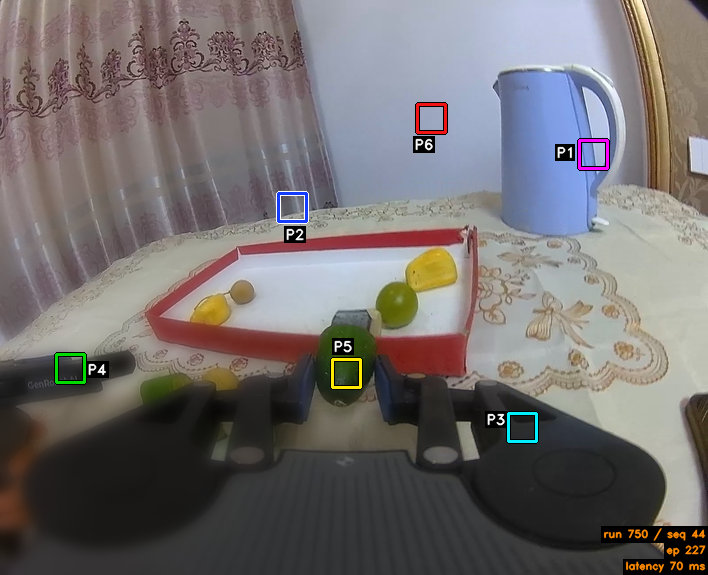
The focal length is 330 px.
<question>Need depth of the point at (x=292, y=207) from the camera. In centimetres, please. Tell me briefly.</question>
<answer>Maybe 136.0 centimeters.</answer>
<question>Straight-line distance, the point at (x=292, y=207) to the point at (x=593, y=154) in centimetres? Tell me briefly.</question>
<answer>Around 118.3 centimeters, point to point.</answer>
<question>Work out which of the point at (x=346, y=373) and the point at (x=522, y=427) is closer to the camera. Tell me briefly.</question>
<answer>That would be the point at (x=522, y=427).</answer>
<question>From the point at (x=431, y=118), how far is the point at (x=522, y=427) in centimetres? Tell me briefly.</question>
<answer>My estimate is 119.9 centimeters.</answer>
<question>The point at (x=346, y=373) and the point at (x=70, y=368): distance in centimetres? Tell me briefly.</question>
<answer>About 17.3 centimeters apart.</answer>
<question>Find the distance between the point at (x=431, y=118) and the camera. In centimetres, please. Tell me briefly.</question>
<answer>The point at (x=431, y=118) sits about 105.5 centimeters away.</answer>
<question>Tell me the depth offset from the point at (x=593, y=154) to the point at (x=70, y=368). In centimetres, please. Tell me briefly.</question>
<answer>That's about -17.6 centimeters.</answer>
